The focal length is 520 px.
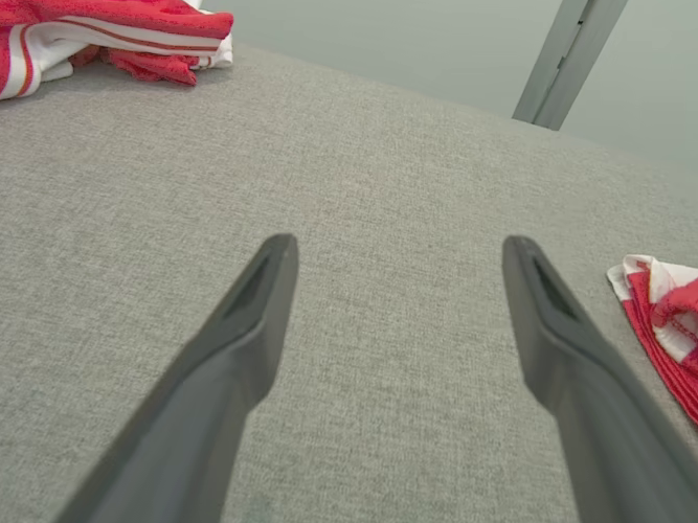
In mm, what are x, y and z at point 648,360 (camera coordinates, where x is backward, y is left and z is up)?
(-226, -137, -46)

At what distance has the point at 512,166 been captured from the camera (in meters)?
0.335

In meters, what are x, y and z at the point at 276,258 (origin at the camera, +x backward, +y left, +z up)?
(-0.096, 0.013, 0.001)

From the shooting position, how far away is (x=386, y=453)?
177mm

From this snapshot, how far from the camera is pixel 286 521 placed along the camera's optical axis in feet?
0.522

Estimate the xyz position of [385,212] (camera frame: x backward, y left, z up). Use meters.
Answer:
(-0.265, -0.020, 0.026)

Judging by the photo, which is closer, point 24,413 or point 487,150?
point 24,413

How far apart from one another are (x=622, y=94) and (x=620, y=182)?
403 mm

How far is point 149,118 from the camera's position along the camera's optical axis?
11.38 inches

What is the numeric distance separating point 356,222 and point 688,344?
0.535 ft

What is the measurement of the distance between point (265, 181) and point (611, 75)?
0.602 metres

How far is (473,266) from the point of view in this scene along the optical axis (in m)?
0.249

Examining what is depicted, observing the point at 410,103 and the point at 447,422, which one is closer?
the point at 447,422

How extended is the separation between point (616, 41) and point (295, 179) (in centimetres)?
57.6

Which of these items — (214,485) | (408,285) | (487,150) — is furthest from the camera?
(487,150)

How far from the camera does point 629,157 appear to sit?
40.9 cm

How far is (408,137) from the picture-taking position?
1.093 feet

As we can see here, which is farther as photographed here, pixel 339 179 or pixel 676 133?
pixel 676 133

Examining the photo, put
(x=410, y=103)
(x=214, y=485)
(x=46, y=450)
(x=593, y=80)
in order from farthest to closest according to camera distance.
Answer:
1. (x=593, y=80)
2. (x=410, y=103)
3. (x=46, y=450)
4. (x=214, y=485)

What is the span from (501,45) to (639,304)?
517 millimetres

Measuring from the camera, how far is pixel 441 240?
10.18 inches

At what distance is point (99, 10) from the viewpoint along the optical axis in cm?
27.3

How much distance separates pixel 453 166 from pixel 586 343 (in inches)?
9.92
